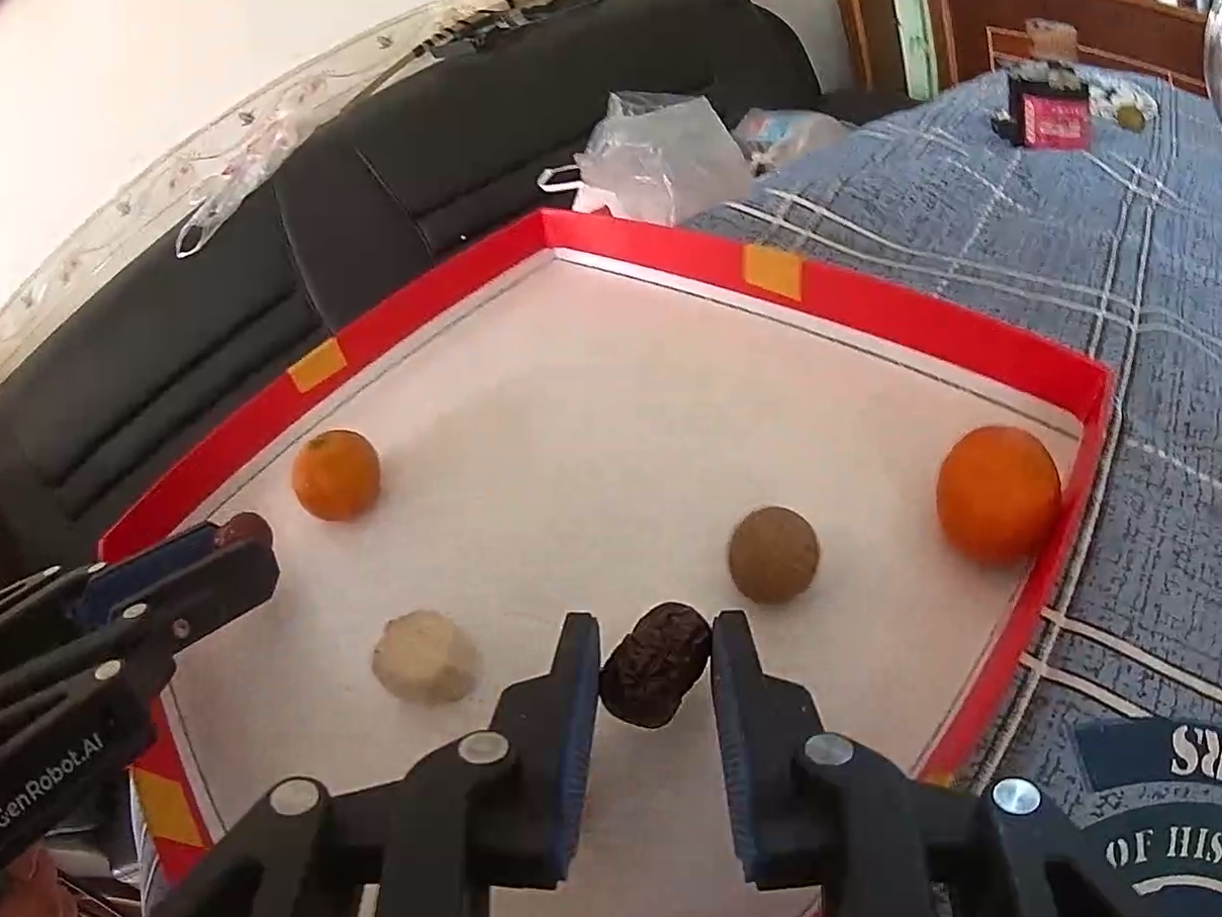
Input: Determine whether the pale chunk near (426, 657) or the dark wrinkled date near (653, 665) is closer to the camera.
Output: the dark wrinkled date
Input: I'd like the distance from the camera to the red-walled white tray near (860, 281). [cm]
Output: 18.5 centimeters
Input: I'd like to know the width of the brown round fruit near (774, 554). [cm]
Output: 2.1 centimeters
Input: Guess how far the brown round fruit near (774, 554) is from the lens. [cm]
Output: 13.4 centimeters
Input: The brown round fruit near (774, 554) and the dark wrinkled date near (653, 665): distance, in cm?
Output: 3.8 centimeters
